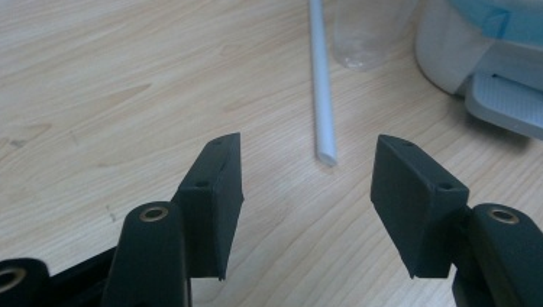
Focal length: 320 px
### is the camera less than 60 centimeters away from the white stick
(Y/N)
Y

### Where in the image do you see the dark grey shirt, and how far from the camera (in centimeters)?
The camera can't see the dark grey shirt from here.

